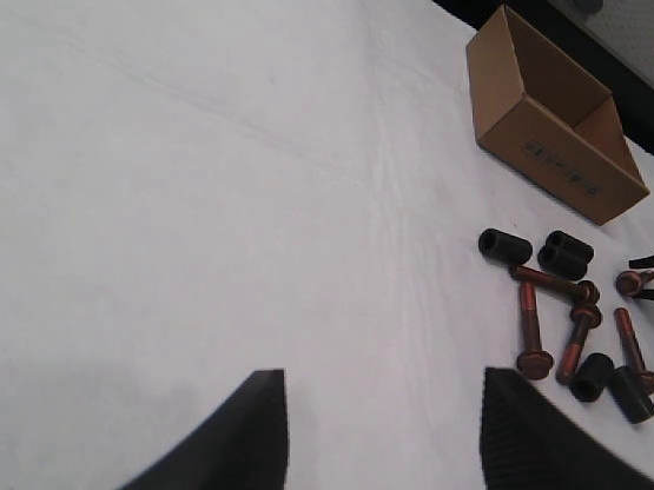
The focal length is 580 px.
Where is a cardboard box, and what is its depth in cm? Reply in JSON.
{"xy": [546, 117], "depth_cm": 43.2}
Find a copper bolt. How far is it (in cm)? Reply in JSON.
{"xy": [632, 352], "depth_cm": 41.1}
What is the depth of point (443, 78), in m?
0.486
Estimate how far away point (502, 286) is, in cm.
37.1
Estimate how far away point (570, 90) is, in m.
0.575
